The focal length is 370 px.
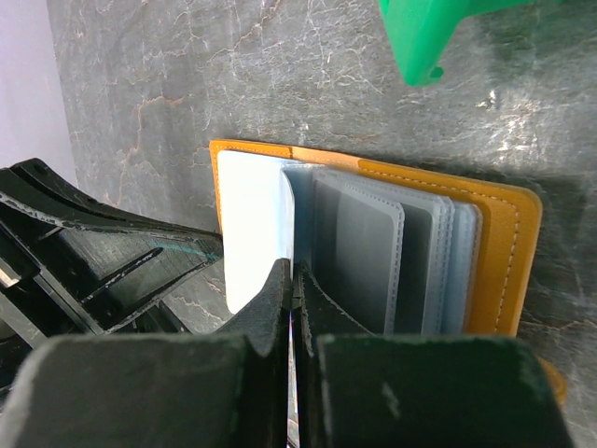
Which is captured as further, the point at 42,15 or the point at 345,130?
the point at 42,15

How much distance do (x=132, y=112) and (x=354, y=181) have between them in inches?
9.68

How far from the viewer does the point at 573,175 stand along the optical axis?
0.088 metres

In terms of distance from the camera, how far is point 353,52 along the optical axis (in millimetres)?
127

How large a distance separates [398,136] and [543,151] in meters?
0.042

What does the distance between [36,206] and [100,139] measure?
0.234 m

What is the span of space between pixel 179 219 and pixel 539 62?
0.236 metres

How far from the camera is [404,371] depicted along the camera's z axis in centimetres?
3.2

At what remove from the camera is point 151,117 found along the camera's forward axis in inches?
10.64

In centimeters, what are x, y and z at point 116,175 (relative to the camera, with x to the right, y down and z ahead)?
(-18.3, -5.0, 36.8)

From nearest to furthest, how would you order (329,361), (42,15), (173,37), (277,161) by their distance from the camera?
1. (329,361)
2. (277,161)
3. (173,37)
4. (42,15)

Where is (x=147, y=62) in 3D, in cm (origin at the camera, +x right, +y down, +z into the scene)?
(-10.5, -11.5, 25.5)

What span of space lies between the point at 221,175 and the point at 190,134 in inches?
2.14

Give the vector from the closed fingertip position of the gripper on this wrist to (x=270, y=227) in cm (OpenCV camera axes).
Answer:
(-1.1, -1.7, 3.0)

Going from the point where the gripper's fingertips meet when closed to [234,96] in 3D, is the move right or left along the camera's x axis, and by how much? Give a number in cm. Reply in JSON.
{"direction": "left", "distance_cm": 3.0}

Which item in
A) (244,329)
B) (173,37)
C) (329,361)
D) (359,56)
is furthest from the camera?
(173,37)

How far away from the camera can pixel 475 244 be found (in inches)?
3.51

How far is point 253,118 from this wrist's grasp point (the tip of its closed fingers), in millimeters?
78

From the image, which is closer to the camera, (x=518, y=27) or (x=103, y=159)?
(x=518, y=27)

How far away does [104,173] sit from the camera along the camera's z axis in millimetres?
395

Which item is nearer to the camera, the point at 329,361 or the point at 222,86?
the point at 329,361

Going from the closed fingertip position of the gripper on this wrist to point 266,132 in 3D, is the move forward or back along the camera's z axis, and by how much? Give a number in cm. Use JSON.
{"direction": "forward", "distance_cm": 2.3}

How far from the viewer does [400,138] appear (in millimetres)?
121

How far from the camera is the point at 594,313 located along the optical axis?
0.091 metres

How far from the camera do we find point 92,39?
1.096ft

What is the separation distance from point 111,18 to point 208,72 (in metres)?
0.158

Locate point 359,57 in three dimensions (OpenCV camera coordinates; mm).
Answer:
(22, -58, 126)
